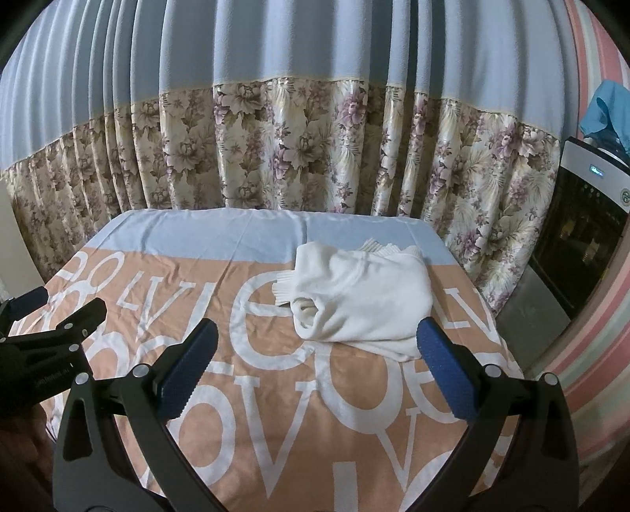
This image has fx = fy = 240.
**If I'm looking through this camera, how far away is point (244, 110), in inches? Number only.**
28.2

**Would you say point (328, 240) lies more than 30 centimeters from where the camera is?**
Yep.

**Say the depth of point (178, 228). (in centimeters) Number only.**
58.7

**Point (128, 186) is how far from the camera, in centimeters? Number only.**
78.2

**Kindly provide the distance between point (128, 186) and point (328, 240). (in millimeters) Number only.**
891

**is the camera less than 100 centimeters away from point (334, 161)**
Yep.

